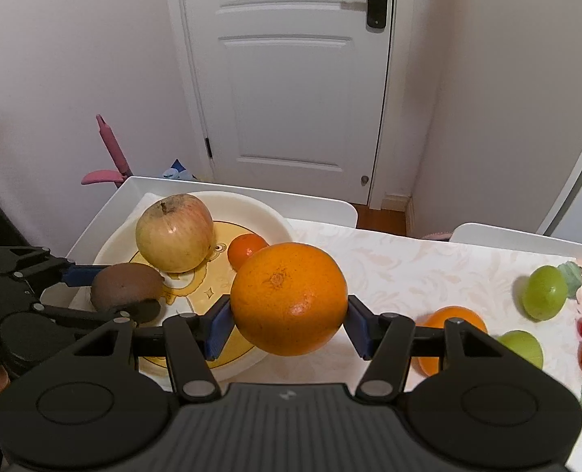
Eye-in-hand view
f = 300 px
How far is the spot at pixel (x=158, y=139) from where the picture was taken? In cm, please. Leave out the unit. 104.3
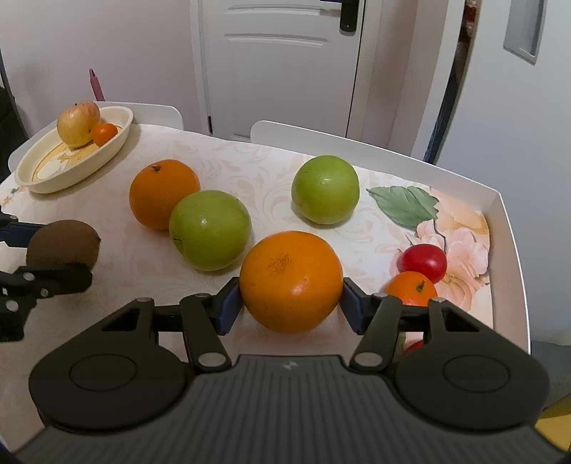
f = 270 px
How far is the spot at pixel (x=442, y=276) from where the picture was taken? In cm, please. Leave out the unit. 16.3
